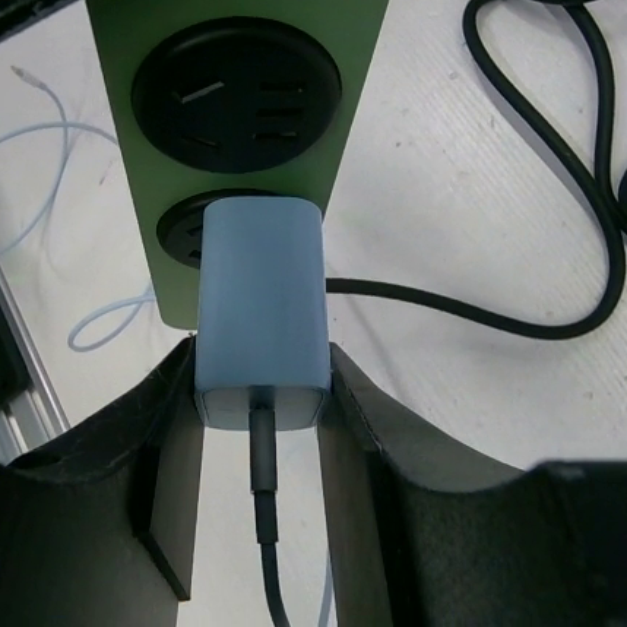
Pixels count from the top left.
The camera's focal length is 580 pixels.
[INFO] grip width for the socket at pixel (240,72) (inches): 1.4
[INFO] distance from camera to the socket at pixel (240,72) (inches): 3.7
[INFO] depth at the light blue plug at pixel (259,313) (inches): 4.8
